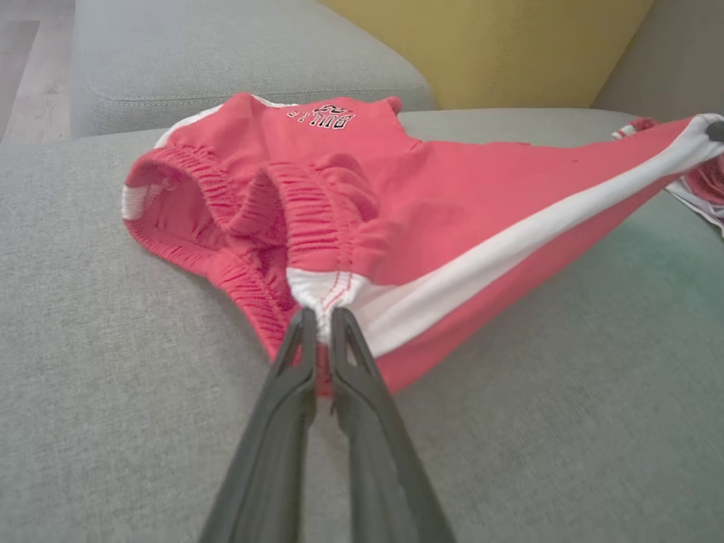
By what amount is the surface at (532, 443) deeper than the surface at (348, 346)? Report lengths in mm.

77 mm

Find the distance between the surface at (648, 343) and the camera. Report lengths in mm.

229 mm

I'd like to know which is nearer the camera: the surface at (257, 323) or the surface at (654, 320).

the surface at (257, 323)

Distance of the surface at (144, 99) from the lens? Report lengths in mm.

431 mm

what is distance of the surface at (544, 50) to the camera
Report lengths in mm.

608 mm

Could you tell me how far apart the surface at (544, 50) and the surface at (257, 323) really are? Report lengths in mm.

671 mm

